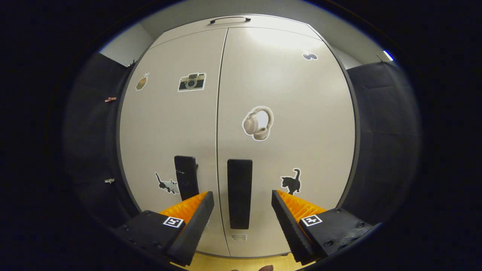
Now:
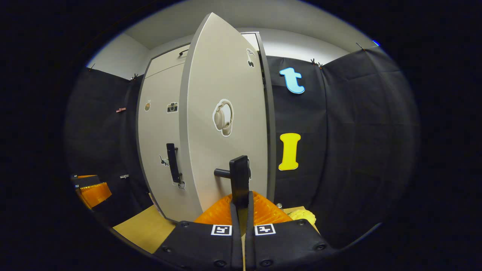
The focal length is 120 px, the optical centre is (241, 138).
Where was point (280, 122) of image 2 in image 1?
hidden
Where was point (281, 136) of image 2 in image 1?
hidden
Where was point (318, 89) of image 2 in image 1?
hidden
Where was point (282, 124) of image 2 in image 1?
hidden
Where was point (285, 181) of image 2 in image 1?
hidden
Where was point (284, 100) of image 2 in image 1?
hidden
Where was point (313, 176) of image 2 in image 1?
hidden
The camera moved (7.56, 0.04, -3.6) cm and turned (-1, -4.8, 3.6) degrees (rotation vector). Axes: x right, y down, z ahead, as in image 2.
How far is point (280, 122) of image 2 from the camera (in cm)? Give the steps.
In image 1: hidden, so can't triangulate
Depth by eye: about 42.1 cm
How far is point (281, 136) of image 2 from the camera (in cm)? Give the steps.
In image 1: hidden, so can't triangulate
Depth by eye: about 42.0 cm
